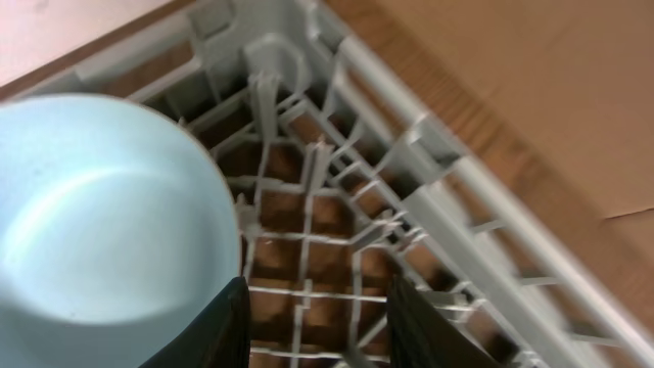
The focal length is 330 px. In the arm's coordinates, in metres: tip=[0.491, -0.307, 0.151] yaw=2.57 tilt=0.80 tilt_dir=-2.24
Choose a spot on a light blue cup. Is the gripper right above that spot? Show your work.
Light blue cup: pixel (119, 233)
Spot straight below the gripper: (304, 307)
Error right in the image ≈ -0.098 m
Error up in the image ≈ 0.034 m
Image right, in the arm's axes = (cos(yaw), sin(yaw)) = (cos(2.57), sin(2.57)) = (-0.841, 0.541)
Image up, in the arm's axes = (-sin(yaw), cos(yaw)) = (-0.541, -0.841)
Move = error right · image right + error up · image up = -0.098 · (-0.841, 0.541) + 0.034 · (-0.541, -0.841) = (0.064, -0.082) m
New position = tip + move = (0.491, -0.307) + (0.064, -0.082) = (0.555, -0.389) m
Distance to move = √(0.064² + (-0.082)²) = 0.104 m
Lined up (within 0.02 m)? 0.104 ≥ 0.02, so no
